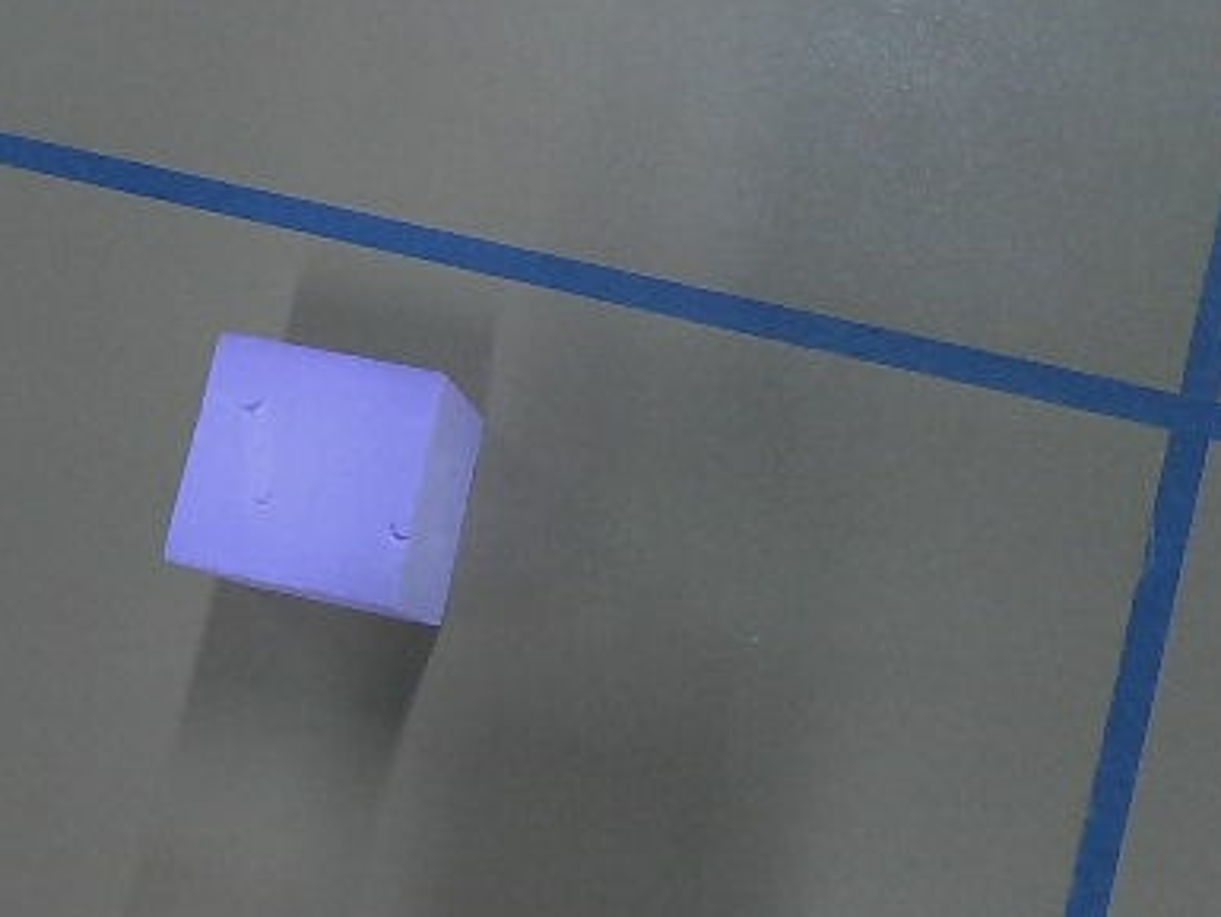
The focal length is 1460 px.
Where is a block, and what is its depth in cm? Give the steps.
Pixel: (331, 461)
Edges: (193, 447), (466, 505)
Size in pixels = sqrt((466 - 193)^2 + (505 - 447)^2) = 279 px
Actual size ≈ 7.6 cm
Depth = focal length * actual size / size in pixels = 1460 * 7.6 / 279 = 39.8 cm
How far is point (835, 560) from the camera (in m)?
0.400
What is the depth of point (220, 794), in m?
0.412
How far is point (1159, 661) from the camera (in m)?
0.383
